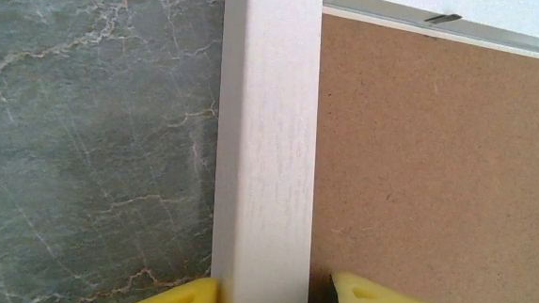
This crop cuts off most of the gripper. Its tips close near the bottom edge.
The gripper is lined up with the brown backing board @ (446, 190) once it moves 2 in right and 0 in up.
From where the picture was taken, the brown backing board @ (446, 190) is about 5 in away.
